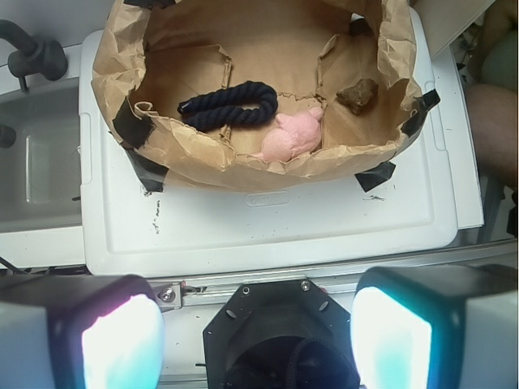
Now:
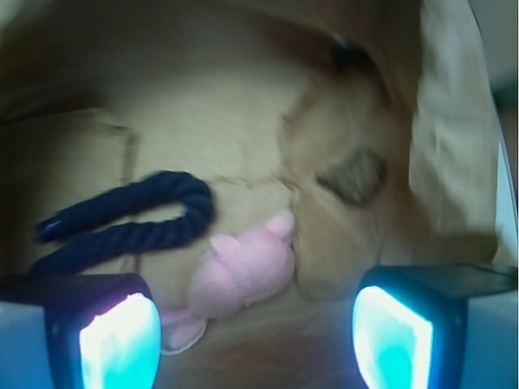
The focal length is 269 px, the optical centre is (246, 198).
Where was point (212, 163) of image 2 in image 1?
[276, 84]
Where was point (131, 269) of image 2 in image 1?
[226, 136]
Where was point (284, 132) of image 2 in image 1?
[320, 67]
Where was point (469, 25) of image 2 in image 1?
[402, 1]
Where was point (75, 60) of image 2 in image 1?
[207, 18]
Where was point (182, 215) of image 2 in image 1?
[259, 107]
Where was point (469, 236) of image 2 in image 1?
[402, 83]
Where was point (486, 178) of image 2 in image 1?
[408, 60]
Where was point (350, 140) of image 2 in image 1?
[358, 78]
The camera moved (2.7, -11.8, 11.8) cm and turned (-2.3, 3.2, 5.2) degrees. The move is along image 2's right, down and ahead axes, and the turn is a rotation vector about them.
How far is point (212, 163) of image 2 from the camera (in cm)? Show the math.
Same point in image 1: (276, 84)
Lens distortion: small
With the camera's turn undone = (276, 84) rotated by (2.3, -3.2, -5.2) degrees = (250, 70)
Shift in y = 70 − 163 = -93 px
Pixels from centre = 70 − 198 = -128 px
Depth = (focal length × move down − pixels from centre × move ahead) / shift = (269 × (-11.8) − (-128) × 11.8) / (-93) = (-3174.2 − (-1510.4)) / (-93) = -1663.8 / (-93) = 17.9 cm
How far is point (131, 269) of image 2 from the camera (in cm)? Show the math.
Same point in image 1: (226, 136)
Lens distortion: small
With the camera's turn undone = (226, 136) rotated by (2.3, -3.2, -5.2) degrees = (204, 127)
Shift in y = 127 − 269 = -142 px
Pixels from centre = 127 − 198 = -71 px
Depth = (focal length × move down − pixels from centre × move ahead) / shift = (269 × (-11.8) − (-71) × 11.8) / (-142) = (-3174.2 − (-837.8)) / (-142) = -2336.4 / (-142) = 16.5 cm
